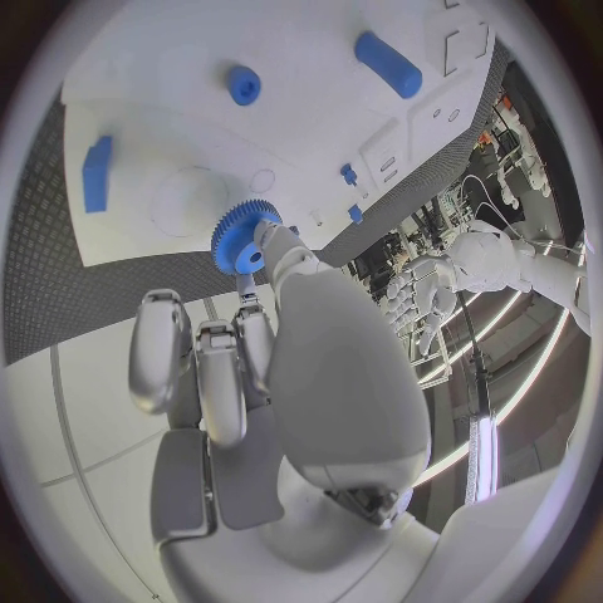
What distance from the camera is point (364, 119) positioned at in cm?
11.6

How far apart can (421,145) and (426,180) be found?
0.224 m

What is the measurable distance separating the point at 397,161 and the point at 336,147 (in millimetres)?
124

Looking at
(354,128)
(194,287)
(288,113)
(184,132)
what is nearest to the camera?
(184,132)

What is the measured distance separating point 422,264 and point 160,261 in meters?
0.392

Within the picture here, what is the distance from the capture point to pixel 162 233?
0.376 feet

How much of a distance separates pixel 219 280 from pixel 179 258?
0.104 meters

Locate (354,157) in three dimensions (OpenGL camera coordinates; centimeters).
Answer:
(6.8, 13.1, -15.9)

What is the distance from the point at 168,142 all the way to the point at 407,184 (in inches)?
16.47

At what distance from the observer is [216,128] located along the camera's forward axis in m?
0.075

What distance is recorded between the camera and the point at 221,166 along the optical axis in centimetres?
10.1

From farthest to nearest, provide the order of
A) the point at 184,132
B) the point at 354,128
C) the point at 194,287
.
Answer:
the point at 194,287
the point at 354,128
the point at 184,132

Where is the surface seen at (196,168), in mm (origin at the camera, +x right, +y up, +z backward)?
(-67, 72, -90)

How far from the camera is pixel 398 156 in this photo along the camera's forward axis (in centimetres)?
17.6

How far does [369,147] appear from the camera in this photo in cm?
14.9

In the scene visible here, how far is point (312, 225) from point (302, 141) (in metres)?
0.147

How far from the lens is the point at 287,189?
0.526 feet

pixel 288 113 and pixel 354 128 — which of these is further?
pixel 354 128

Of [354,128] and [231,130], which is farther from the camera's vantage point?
[354,128]

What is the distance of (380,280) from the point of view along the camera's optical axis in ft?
6.316

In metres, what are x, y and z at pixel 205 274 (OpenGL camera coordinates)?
(-0.127, 0.031, -0.219)

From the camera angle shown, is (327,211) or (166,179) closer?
(166,179)

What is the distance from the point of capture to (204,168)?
9.4cm
